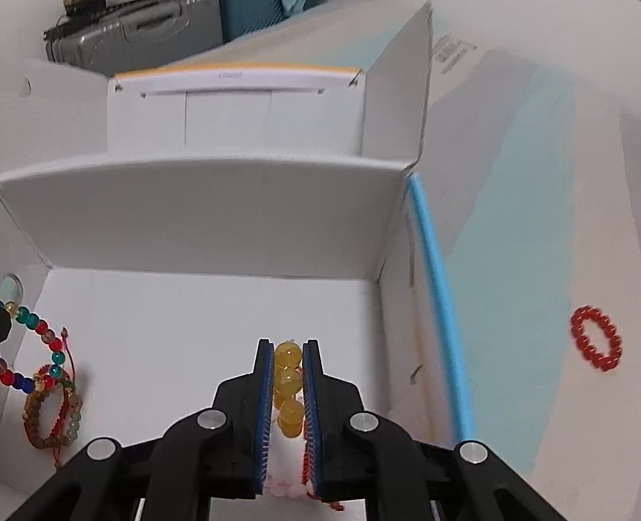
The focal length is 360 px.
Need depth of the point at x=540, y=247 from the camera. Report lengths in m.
roughly 0.365 m
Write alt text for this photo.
A black two-fingered gripper holds a yellow beaded bracelet over an open white box, with other beaded bracelets nearby.
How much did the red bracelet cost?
The photo doesn't show what the red bracelet cost, so I can't tell.
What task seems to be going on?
Moving beaded bracelets into or out of a box
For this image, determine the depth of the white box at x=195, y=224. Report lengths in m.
roughly 0.252 m
